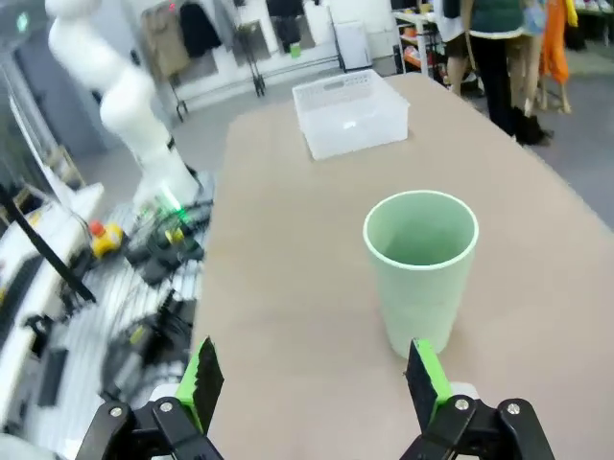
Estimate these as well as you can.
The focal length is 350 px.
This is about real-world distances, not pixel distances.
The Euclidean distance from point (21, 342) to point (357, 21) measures one hundred fifty-five inches.
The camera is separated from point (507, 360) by twelve inches.
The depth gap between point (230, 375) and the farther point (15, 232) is twenty-six inches.
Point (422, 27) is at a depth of ninety-two inches.
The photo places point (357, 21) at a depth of one hundred twenty-eight inches.
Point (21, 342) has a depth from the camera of twenty-three inches.
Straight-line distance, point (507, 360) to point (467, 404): eleven inches.
